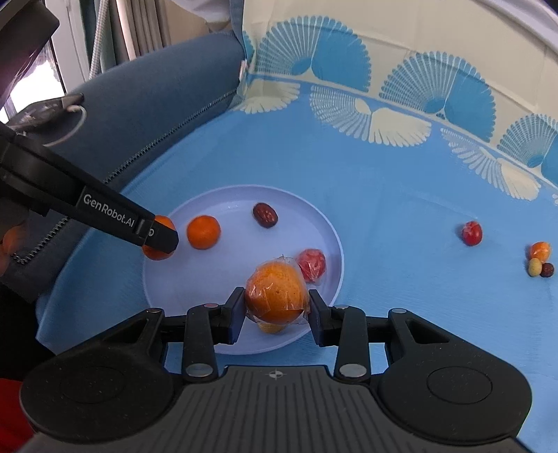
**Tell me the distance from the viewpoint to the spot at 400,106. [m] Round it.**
Somewhere near 0.46 m.

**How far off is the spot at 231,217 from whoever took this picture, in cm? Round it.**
Estimated at 30 cm.

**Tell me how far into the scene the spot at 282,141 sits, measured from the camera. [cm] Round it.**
Around 42 cm.

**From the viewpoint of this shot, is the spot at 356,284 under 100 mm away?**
No.

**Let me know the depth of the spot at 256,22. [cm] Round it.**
It's roughly 45 cm from the lens.

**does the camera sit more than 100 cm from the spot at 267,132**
No.

